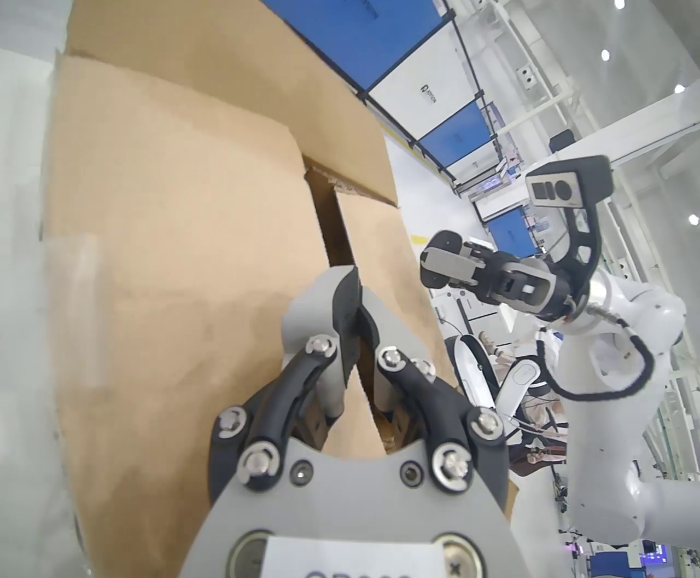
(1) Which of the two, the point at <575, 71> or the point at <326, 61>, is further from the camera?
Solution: the point at <575, 71>
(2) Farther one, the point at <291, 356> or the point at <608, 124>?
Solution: the point at <608, 124>
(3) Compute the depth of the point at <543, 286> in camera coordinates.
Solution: 9.1 inches
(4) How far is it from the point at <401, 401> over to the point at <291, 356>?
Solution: 1.6 inches
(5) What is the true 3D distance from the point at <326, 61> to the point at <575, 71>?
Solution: 208.8 inches
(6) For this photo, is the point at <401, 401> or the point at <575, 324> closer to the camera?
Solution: the point at <401, 401>
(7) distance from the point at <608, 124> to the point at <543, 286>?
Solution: 269.1 inches
